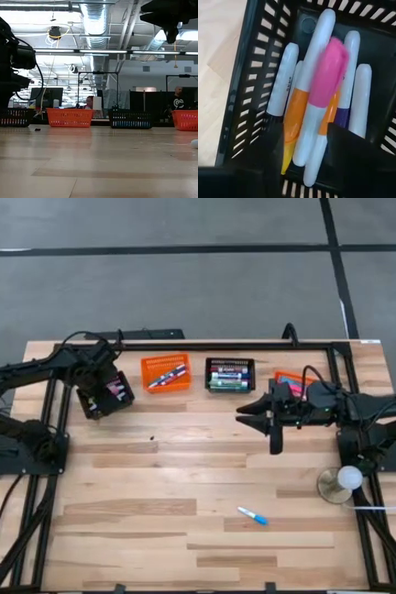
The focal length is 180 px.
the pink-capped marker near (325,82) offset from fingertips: right: 0.4 in, up: 1.1 in, forward: 0.3 in
